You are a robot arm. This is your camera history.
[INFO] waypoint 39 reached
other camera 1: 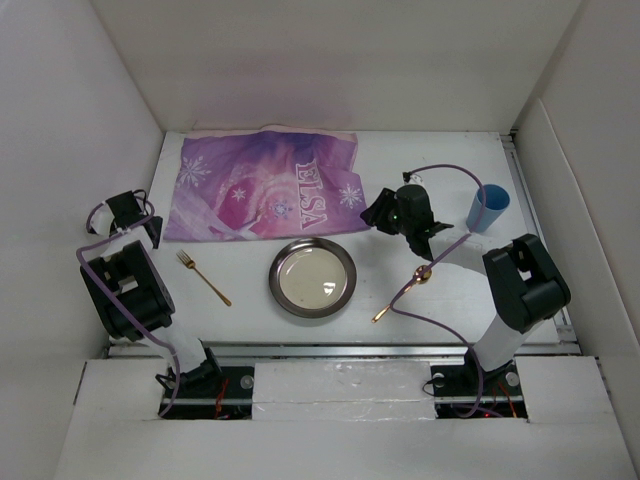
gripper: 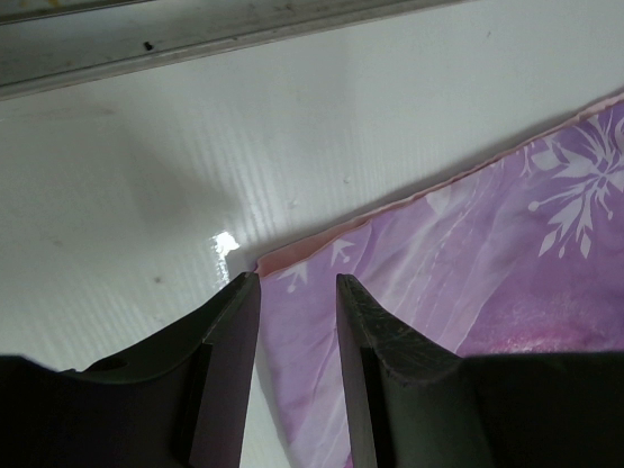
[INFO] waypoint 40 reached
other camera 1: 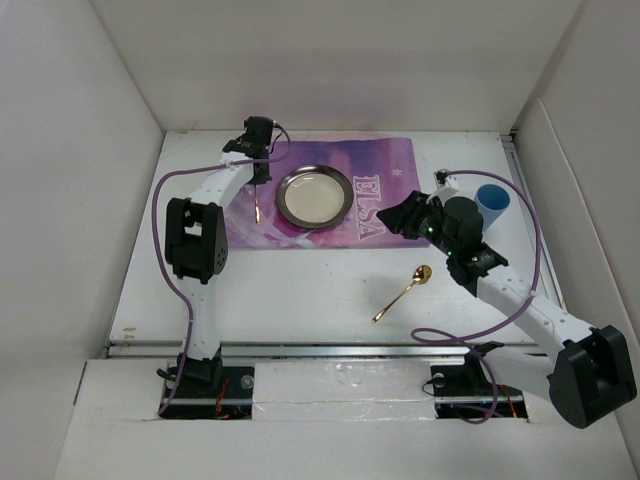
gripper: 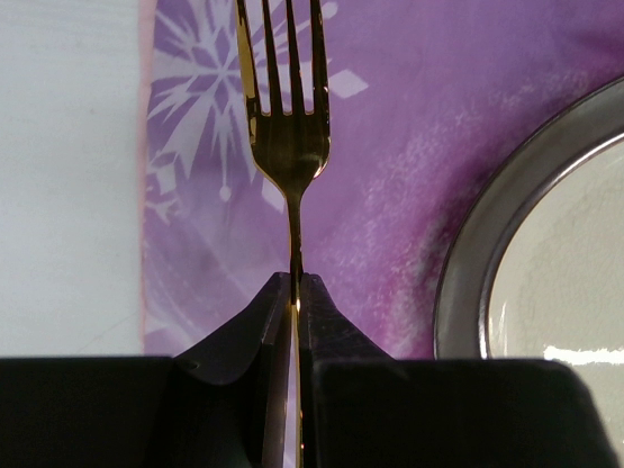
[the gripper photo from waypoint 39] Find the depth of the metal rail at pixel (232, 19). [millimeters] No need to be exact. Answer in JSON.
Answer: {"value_mm": 152}
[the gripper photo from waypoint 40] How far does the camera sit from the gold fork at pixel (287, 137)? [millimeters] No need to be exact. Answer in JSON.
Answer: {"value_mm": 127}
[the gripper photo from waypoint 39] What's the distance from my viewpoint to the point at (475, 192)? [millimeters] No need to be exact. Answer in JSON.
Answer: {"value_mm": 233}
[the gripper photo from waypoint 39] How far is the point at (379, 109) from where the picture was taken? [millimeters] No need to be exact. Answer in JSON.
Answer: {"value_mm": 191}
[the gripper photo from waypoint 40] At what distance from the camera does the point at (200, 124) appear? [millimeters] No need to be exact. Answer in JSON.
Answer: {"value_mm": 206}
